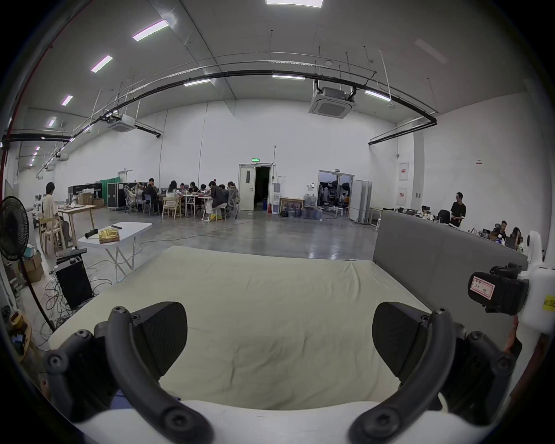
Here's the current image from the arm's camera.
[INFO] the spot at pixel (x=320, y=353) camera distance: 49 centimeters.
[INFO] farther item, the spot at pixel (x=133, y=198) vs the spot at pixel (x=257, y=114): The spot at pixel (x=257, y=114).
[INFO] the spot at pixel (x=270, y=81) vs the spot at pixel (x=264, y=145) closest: The spot at pixel (x=270, y=81).
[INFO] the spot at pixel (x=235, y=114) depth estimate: 621 centimeters.
